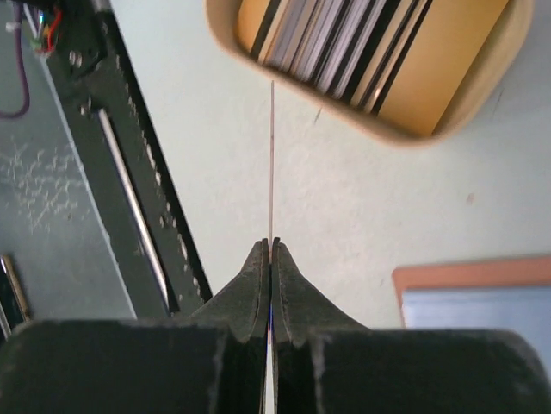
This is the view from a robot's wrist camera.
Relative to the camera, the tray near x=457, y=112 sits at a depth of 0.207m.
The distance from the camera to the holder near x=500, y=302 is 0.222m.
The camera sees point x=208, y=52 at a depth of 0.309m.
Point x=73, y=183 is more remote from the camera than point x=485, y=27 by 0.263m.
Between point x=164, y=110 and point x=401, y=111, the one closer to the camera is point x=401, y=111.
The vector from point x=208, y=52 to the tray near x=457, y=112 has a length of 0.203m.
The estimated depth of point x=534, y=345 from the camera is 0.216m.
